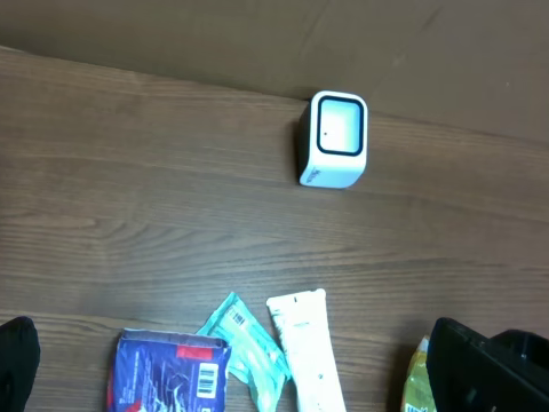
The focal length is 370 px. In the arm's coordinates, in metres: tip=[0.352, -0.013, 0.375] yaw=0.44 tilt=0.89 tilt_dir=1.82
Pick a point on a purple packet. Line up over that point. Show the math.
Purple packet: at (168, 377)
Spot straight below the gripper: (156, 360)
Offset right in the image: about 0.013 m
Offset up in the image: about -0.016 m
Image right, in the arm's axes = (cos(yaw), sin(yaw)) = (cos(0.44), sin(0.44)) = (0.905, 0.426)
Image up, in the arm's axes = (-sin(yaw), cos(yaw)) = (-0.426, 0.905)
Move = offset right * image right + offset up * image up = 0.013 * (0.905, 0.426) + (-0.016) * (-0.426, 0.905) = (0.019, -0.009) m
New position = tip + move = (0.352, -0.013) + (0.019, -0.009) = (0.371, -0.022) m
Length of the move = sqrt(0.019^2 + (-0.009)^2) = 0.021 m
Already lined up (within 0.02 m)? 0.021 >= 0.02, so no
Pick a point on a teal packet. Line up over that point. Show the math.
Teal packet: at (260, 366)
Spot straight below the gripper: (156, 360)
Offset right in the image: about 0.122 m
Offset up in the image: about -0.006 m
Image right, in the arm's axes = (cos(yaw), sin(yaw)) = (cos(0.44), sin(0.44)) = (0.905, 0.426)
Image up, in the arm's axes = (-sin(yaw), cos(yaw)) = (-0.426, 0.905)
Move = offset right * image right + offset up * image up = 0.122 * (0.905, 0.426) + (-0.006) * (-0.426, 0.905) = (0.113, 0.047) m
New position = tip + move = (0.352, -0.013) + (0.113, 0.047) = (0.465, 0.034) m
Length of the move = sqrt(0.113^2 + 0.047^2) = 0.122 m
Already lined up (within 0.02 m)? 0.122 >= 0.02, so no
